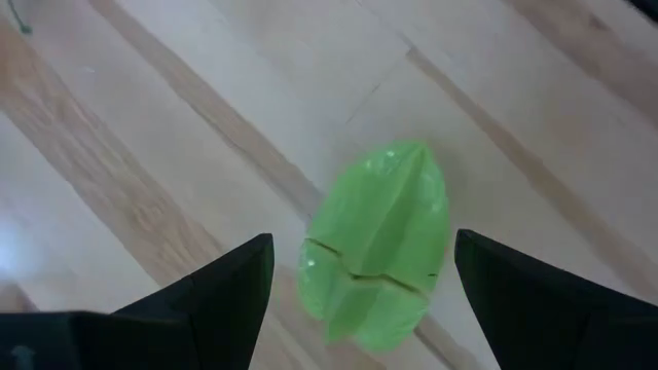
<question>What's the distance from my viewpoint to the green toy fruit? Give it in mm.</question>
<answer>111</answer>
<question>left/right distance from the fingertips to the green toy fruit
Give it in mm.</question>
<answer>4 right</answer>
